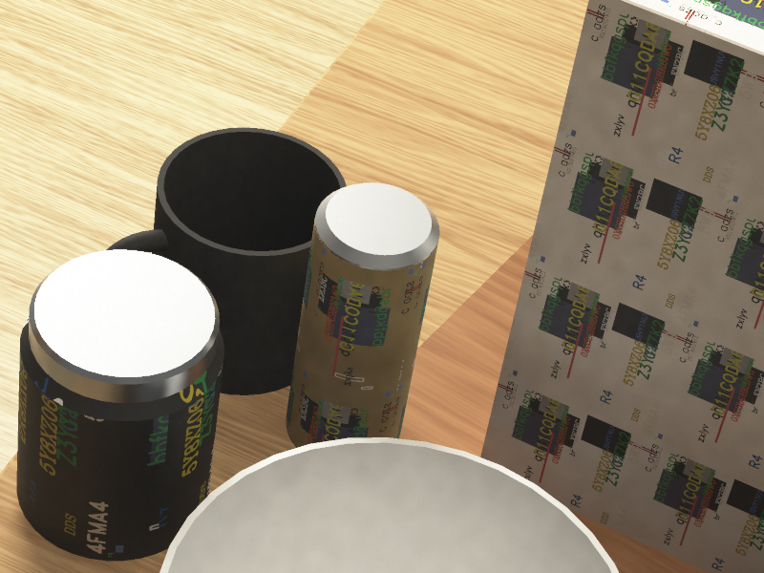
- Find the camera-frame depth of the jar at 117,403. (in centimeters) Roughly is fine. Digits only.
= 90
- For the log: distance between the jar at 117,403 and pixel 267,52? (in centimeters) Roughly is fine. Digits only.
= 138
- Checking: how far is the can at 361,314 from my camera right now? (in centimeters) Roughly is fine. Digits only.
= 95
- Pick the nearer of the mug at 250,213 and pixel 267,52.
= mug at 250,213
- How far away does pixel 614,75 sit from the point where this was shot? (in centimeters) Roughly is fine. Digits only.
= 87
